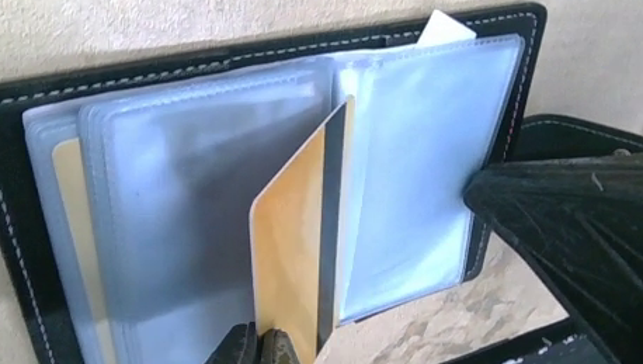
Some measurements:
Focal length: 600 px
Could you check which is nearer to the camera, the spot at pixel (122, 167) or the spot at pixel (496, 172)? the spot at pixel (122, 167)
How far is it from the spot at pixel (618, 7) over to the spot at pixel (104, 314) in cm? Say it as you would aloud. nineteen centimetres
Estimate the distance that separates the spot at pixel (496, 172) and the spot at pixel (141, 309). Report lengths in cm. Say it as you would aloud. twelve centimetres
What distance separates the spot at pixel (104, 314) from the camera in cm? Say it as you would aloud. fifteen centimetres
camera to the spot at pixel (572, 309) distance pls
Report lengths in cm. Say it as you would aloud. nineteen centimetres
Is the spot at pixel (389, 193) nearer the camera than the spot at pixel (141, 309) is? no
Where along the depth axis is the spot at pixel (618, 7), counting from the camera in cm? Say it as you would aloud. twenty-one centimetres
